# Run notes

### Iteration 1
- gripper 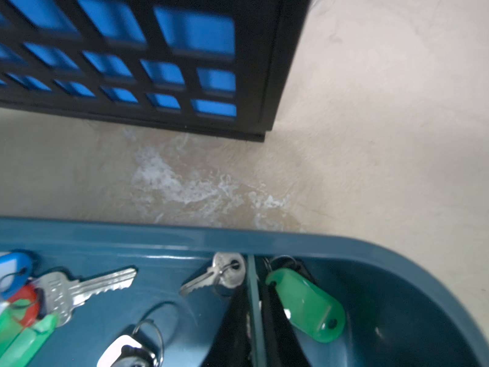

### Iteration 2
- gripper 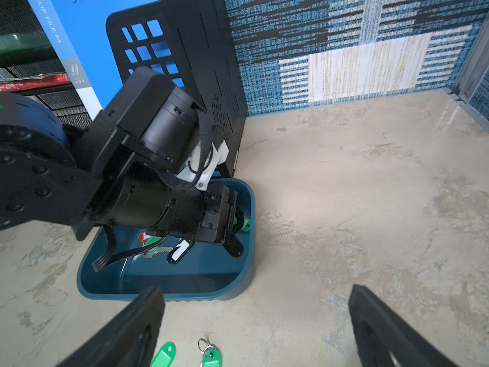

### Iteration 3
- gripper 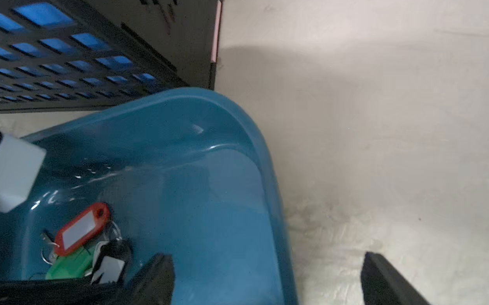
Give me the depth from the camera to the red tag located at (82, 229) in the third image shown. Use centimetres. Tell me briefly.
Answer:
Looks like 22.2 centimeters.

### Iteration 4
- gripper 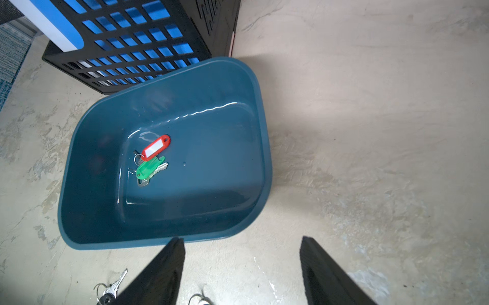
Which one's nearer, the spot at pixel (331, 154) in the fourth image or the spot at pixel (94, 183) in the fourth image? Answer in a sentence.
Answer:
The spot at pixel (331, 154) in the fourth image is closest.
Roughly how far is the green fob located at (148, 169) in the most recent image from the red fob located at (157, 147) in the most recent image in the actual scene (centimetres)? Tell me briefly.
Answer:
3.1 centimeters or so.

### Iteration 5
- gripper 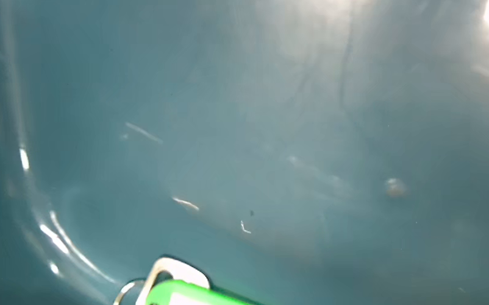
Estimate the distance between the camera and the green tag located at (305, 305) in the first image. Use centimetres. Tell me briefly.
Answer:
Approximately 10.8 centimeters.
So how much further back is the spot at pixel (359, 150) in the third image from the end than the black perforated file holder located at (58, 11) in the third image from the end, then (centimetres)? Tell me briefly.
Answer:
Estimated 5.6 centimeters.
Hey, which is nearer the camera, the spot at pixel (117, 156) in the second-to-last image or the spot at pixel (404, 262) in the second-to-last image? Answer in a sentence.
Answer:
It's the spot at pixel (404, 262) in the second-to-last image.
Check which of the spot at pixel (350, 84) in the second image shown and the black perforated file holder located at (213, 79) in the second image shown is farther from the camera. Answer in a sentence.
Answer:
The spot at pixel (350, 84) in the second image shown lies farther out.
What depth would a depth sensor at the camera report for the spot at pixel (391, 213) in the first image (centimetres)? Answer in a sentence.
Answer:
I'd say 12.5 centimeters.
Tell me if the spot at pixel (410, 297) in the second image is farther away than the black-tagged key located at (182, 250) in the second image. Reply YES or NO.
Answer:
NO
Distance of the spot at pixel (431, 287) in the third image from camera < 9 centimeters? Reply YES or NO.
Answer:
NO
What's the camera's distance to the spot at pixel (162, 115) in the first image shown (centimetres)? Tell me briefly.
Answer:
Depth: 11.7 centimeters.
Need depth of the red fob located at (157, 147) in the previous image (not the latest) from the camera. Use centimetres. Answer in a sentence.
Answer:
That's 25.3 centimeters.
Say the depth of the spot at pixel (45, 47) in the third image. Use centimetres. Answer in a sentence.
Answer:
I'd estimate 14.4 centimeters.
